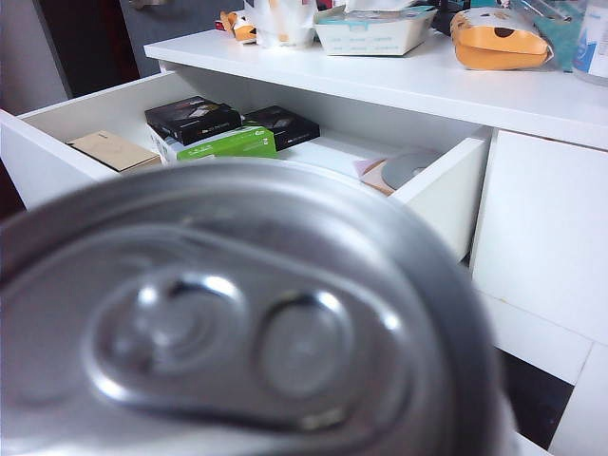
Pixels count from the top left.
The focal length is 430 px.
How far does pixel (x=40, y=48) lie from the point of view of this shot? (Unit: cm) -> The depth is 172.4 centimetres.
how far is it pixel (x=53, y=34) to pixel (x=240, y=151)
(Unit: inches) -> That's roughly 57.1 inches.
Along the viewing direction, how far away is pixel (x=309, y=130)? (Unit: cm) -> About 72.0 centimetres.
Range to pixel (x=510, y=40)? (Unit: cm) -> Looks like 45.1 centimetres.
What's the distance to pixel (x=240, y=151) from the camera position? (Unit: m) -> It's roughly 0.628 metres from the lens.
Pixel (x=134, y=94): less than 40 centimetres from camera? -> No.
